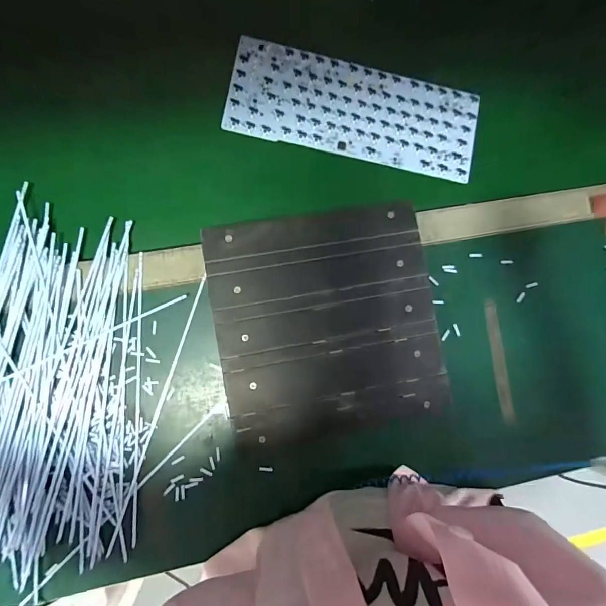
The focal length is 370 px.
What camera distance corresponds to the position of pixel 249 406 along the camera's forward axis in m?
0.399

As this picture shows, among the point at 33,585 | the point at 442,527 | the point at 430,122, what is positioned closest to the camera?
the point at 442,527

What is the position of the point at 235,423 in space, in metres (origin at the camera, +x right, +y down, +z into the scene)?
(-0.072, 0.129, 0.397)

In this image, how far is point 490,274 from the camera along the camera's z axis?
45.9 cm

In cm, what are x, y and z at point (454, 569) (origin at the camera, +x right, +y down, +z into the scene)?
(7.1, 12.4, 17.3)

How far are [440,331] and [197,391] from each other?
0.290 meters

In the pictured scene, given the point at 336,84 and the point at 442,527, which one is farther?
the point at 336,84

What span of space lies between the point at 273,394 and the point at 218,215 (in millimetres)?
218

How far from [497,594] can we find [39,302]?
44.8 cm

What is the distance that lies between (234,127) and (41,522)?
47.4 cm

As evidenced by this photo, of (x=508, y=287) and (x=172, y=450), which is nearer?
(x=172, y=450)

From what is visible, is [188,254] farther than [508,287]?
No

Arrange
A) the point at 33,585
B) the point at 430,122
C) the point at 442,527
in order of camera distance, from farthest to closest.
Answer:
the point at 430,122 > the point at 33,585 > the point at 442,527

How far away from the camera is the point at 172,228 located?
0.428 meters

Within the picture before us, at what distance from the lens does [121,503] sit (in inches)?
15.31

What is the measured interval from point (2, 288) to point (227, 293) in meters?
0.235

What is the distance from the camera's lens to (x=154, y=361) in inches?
15.98

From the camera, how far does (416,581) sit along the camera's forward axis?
198 mm

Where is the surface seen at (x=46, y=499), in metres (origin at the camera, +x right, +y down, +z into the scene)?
(-0.261, 0.200, 0.377)

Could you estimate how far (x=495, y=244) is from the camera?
46.2cm

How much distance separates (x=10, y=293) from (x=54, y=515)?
0.234 meters

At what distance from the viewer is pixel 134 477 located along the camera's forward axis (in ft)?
1.290

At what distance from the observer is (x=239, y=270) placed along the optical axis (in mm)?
410
